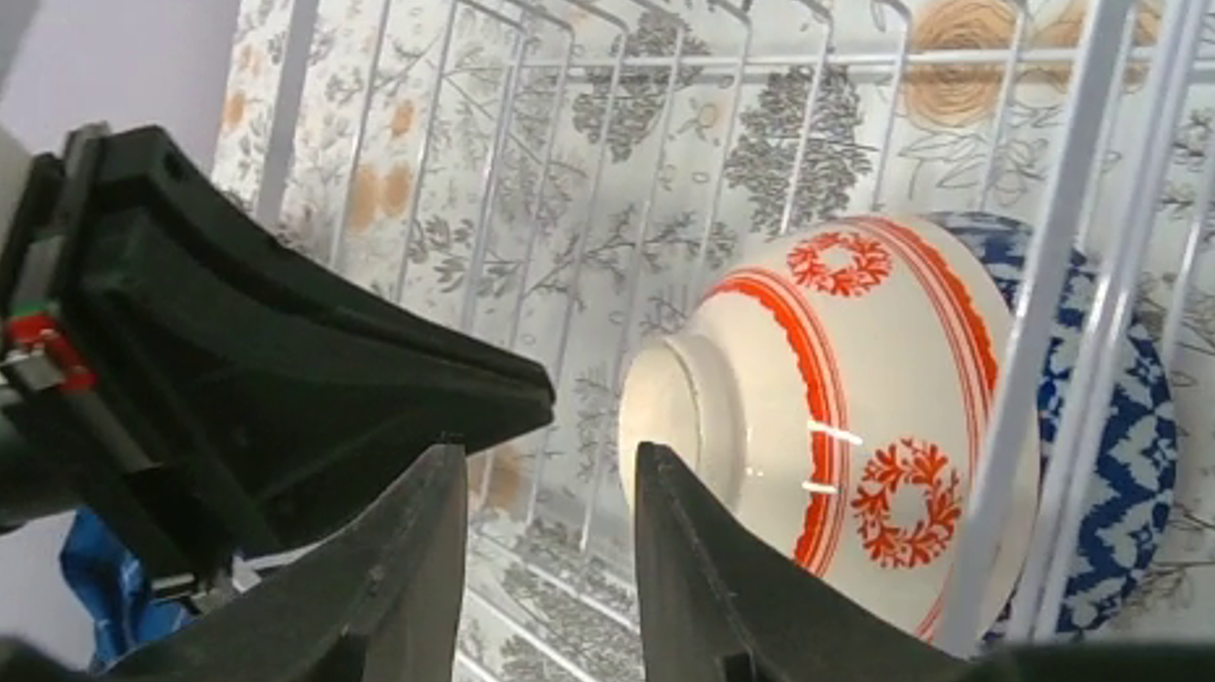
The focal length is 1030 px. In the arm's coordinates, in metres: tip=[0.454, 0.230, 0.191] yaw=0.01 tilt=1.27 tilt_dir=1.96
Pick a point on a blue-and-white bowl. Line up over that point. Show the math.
Blue-and-white bowl: pixel (1127, 510)
Going straight down, the gripper lands at: (895, 495)
Error right in the image ≈ 0.025 m
Error up in the image ≈ -0.003 m
Image right, in the arm's axes = (cos(yaw), sin(yaw)) = (cos(0.01), sin(0.01)) = (1.000, 0.010)
Image up, in the arm's axes = (-sin(yaw), cos(yaw)) = (-0.010, 1.000)
Move = error right × image right + error up × image up = 0.025 × (1.000, 0.010) + (-0.003) × (-0.010, 1.000) = (0.025, -0.003) m
Goal = tip + move = (0.454, 0.230) + (0.025, -0.003) = (0.479, 0.227) m
Length of the move = √(0.025² + (-0.003)²) = 0.025 m
Lined up to begin with (within 0.02 m)? 0.025 ≥ 0.02, so no
